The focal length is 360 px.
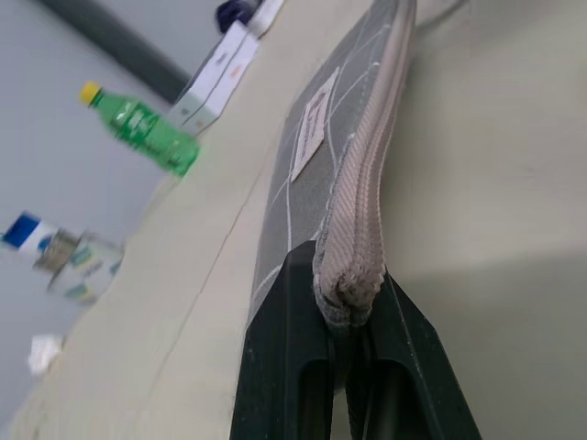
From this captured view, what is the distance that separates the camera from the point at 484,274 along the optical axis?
0.334ft

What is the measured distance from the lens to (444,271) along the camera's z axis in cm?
11.3

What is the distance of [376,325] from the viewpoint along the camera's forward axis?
6.3 centimetres

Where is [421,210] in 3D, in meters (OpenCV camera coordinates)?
(0.047, -0.004, 0.132)

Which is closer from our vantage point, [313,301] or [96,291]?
[313,301]

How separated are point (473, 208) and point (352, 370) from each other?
0.245 ft

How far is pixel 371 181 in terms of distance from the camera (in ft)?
0.251

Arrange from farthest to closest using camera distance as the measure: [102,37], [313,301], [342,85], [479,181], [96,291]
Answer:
[102,37] → [96,291] → [342,85] → [479,181] → [313,301]

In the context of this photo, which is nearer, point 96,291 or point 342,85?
point 342,85

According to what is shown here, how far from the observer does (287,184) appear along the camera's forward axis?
165 mm

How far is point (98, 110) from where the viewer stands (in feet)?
1.440

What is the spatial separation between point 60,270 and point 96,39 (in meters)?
0.600

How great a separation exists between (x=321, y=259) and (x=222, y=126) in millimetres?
440

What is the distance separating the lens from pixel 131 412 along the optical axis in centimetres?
23.2

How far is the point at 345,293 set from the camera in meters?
0.062

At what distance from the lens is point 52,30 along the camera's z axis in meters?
0.781

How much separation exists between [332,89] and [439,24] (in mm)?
76

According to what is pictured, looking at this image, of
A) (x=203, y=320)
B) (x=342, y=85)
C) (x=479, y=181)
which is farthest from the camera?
(x=203, y=320)

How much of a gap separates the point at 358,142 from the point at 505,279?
0.180 ft

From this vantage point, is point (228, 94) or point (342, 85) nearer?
point (342, 85)

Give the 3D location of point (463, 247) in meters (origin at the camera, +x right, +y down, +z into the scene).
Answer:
(0.053, 0.008, 0.111)

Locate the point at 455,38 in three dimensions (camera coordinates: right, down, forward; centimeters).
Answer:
(7.8, -8.7, 17.1)

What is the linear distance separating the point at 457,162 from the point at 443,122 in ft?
0.078
